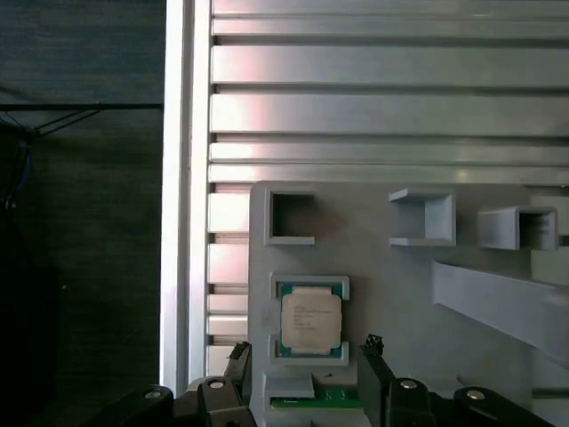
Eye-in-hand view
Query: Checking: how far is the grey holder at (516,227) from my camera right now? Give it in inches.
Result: The grey holder at (516,227) sits about 9.1 inches away.
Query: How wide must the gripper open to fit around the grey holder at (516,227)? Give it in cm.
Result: About 2.8 centimeters across.
